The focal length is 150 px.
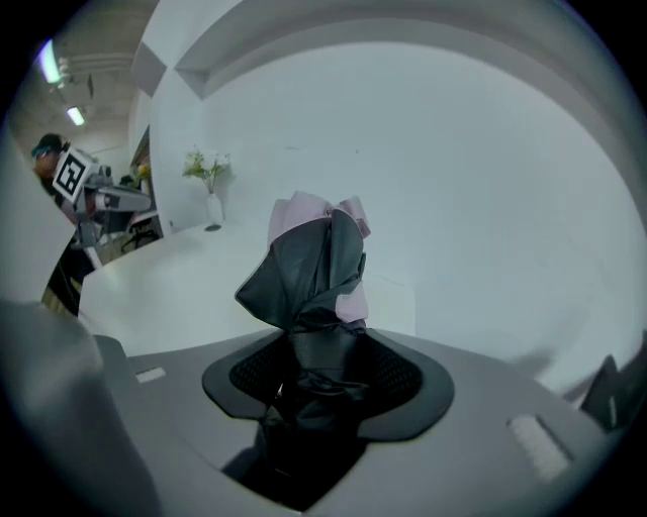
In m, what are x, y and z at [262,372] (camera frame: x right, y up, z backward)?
(-0.037, -0.068, -0.073)

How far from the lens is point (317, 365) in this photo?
80 millimetres

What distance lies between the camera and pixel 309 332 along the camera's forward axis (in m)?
0.09

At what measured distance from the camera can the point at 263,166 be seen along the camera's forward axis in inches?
15.89

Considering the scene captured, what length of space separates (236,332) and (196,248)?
334mm

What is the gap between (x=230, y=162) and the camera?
1.485ft

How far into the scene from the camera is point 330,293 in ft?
0.32

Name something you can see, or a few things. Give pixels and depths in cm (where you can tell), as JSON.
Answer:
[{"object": "umbrella", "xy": [312, 259], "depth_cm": 10.5}, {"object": "tabletop", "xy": [182, 284]}]

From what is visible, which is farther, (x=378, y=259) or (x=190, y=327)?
(x=378, y=259)

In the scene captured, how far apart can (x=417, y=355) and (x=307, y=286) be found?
7.6 centimetres

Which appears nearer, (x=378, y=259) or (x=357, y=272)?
(x=357, y=272)

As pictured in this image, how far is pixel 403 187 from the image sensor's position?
27.5cm

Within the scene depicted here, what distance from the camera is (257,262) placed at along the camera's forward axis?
0.38m

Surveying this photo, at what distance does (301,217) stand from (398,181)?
0.861ft

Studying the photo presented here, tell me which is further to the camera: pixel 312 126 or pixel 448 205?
pixel 312 126

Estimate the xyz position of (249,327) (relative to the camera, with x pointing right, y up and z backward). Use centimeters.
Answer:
(-12.2, -11.6, -21.9)

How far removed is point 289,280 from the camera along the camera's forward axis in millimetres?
102

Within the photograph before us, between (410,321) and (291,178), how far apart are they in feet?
1.46
